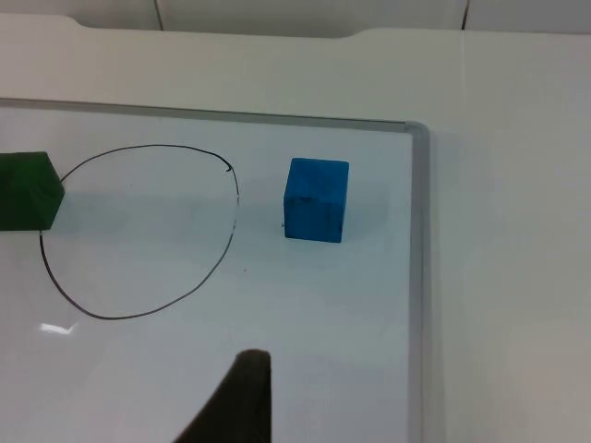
<question>distance camera the green cube at <28, 190>
(A) 0.328 m (B) 0.654 m (C) 0.463 m (D) 0.232 m</question>
<answer>(C)</answer>
<question>distance camera the blue cube at <315, 199>
(A) 0.441 m (B) 0.856 m (C) 1.661 m</question>
<answer>(A)</answer>
<question>distance camera the spot at <355, 143>
(A) 0.561 m (B) 0.298 m</question>
<answer>(A)</answer>
<question>distance camera the spot at <189, 353>
(A) 0.413 m (B) 0.217 m (C) 0.114 m</question>
<answer>(A)</answer>
<question>distance camera the spot at <93, 351>
(A) 1.914 m (B) 0.418 m (C) 0.894 m</question>
<answer>(B)</answer>
